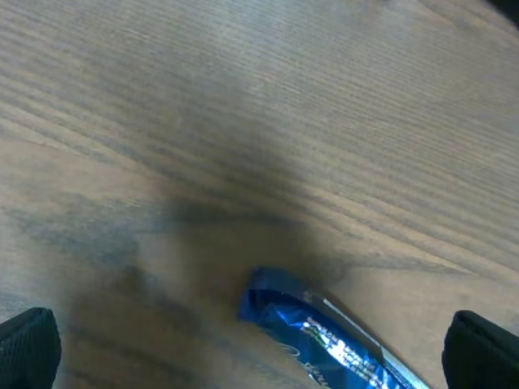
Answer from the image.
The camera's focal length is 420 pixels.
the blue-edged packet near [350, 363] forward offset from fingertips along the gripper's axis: 2 inches
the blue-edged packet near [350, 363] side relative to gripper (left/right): right
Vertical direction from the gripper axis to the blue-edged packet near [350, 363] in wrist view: down
